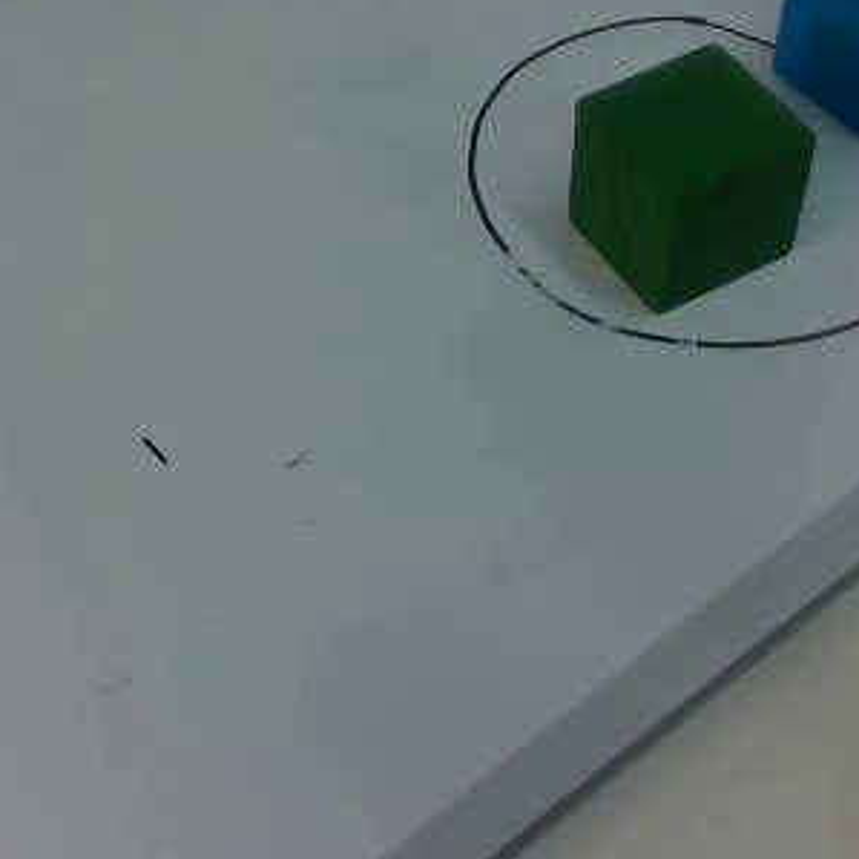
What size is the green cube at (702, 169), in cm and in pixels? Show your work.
True size: about 7.5 cm
Endpoints: (574, 226), (805, 124)
Size in the image = sqrt((805 - 574)^2 + (226 - 124)^2) = 253 px
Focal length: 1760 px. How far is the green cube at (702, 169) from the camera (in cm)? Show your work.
Depth = focal length * true size / size in the image = 1760 * 7.5 / 253 = 52.2 cm
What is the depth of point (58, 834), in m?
0.426
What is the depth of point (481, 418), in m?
0.505
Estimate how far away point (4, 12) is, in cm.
64.2
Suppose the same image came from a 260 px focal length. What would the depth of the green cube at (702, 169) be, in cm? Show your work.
Depth = focal length * true size / size in the image = 260 * 7.5 / 253 = 7.7 cm
